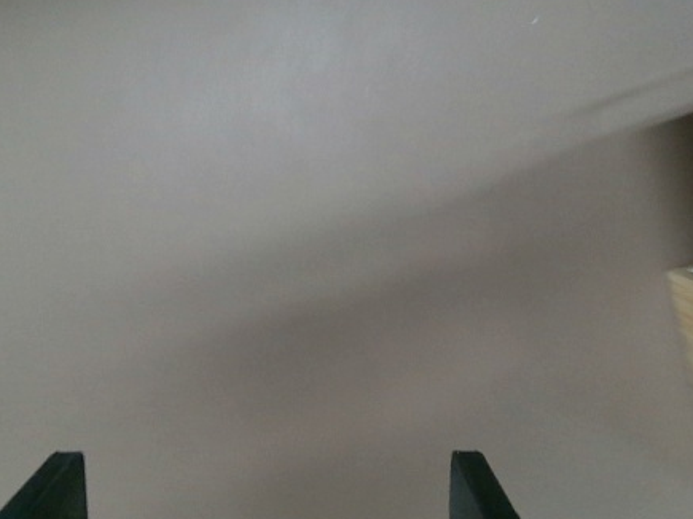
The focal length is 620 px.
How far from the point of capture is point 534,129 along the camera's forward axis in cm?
56.6

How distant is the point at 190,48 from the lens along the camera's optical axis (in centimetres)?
53.1

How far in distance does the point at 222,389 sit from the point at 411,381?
0.603 feet

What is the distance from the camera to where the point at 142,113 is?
541mm

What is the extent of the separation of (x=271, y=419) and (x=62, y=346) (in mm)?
213

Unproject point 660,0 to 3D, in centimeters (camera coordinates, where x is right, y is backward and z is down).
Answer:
(27.8, -55.2, -23.1)

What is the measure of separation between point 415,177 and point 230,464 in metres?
0.33

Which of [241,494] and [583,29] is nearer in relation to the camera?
[583,29]

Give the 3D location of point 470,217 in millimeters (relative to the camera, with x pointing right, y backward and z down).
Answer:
(114, -579, -40)

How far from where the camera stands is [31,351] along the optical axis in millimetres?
577

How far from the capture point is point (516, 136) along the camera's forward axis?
1.855 feet

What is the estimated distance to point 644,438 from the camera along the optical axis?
0.64 metres

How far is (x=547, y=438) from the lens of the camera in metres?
0.63

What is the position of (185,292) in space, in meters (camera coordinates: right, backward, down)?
(-0.152, -0.577, 0.031)

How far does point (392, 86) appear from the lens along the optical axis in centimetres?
54.9

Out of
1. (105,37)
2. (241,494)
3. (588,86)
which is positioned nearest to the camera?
(105,37)

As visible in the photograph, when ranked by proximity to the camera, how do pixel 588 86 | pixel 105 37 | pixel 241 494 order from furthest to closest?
pixel 241 494 > pixel 588 86 > pixel 105 37

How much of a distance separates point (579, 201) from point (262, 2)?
34.1 cm

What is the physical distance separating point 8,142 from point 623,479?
678 mm

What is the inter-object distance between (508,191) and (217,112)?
10.87 inches

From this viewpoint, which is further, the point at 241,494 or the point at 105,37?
the point at 241,494

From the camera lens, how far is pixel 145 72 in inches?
20.98

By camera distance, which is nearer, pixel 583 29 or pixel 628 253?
pixel 583 29
